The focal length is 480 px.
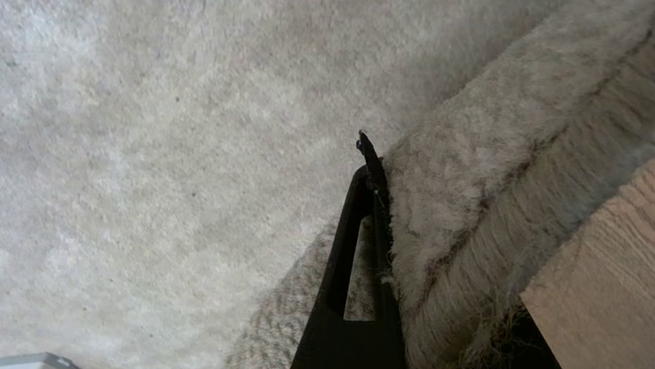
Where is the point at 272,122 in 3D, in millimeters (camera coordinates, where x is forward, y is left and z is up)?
(313, 35, 39)

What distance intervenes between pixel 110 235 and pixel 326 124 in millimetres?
254

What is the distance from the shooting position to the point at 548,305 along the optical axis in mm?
428

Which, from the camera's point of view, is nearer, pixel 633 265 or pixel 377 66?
pixel 377 66

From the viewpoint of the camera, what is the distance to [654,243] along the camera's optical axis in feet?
1.140

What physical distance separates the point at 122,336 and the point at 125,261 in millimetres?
202

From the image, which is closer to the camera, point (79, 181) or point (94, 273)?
point (79, 181)

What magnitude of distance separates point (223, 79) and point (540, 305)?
0.348 m

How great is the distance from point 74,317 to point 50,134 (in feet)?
1.091

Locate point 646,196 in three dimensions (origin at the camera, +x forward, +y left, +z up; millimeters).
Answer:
(315, -223, -8)

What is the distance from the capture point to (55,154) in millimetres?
370

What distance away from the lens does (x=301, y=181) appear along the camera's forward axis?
350 millimetres

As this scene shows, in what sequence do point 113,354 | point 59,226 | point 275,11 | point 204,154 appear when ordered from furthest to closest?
point 113,354 > point 59,226 > point 204,154 > point 275,11

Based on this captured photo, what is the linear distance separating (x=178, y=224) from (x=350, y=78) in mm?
218

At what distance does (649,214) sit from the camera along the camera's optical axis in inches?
12.83

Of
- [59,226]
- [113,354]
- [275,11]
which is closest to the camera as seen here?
[275,11]

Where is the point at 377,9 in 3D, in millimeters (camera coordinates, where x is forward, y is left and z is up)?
(245, -26, 89)

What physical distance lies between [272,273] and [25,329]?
0.415 m

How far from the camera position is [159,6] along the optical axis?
262 millimetres

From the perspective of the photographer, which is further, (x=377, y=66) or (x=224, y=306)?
(x=224, y=306)

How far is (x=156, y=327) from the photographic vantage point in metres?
0.584

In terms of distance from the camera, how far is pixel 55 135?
1.162 feet

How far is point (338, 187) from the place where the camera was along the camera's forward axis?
1.151 ft
